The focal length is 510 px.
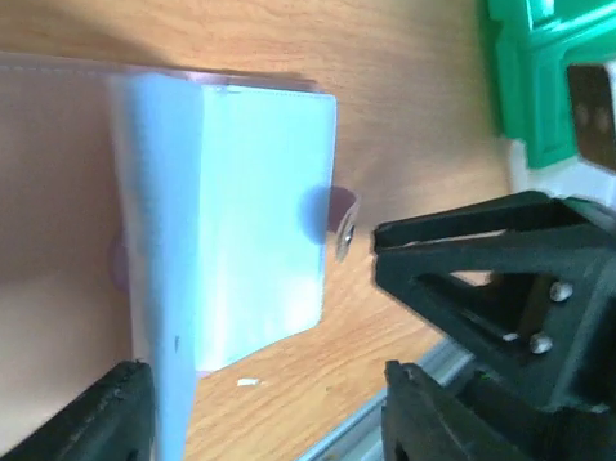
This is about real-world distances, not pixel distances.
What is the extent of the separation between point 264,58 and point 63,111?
0.080 meters

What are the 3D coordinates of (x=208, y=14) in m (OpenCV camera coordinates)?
(-0.031, -0.067, 0.152)

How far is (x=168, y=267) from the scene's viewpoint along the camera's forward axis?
142mm

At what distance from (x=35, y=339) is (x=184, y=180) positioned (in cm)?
5.7

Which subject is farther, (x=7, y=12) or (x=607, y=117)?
(x=607, y=117)

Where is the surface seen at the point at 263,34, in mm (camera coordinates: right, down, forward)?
(-16, -69, 174)

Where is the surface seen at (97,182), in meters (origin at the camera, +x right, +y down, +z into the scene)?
(-0.056, -0.013, 0.130)

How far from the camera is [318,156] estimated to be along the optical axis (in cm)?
19.2

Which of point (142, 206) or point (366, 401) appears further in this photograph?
point (366, 401)

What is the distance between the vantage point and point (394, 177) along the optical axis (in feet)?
0.938

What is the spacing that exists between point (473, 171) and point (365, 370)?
0.190m

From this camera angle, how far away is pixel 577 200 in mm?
227

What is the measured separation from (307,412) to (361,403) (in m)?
0.063

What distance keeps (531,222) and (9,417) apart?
203mm

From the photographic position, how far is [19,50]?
0.353ft

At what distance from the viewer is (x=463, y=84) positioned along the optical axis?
1.149 ft

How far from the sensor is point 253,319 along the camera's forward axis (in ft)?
0.594

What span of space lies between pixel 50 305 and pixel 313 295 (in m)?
0.106

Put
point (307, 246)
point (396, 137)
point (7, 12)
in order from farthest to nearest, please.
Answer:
1. point (396, 137)
2. point (307, 246)
3. point (7, 12)

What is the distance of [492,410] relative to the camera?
43.3 centimetres

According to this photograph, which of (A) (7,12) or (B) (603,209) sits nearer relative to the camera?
(A) (7,12)

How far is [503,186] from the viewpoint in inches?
19.17

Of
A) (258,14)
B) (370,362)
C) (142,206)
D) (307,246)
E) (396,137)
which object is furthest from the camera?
(370,362)
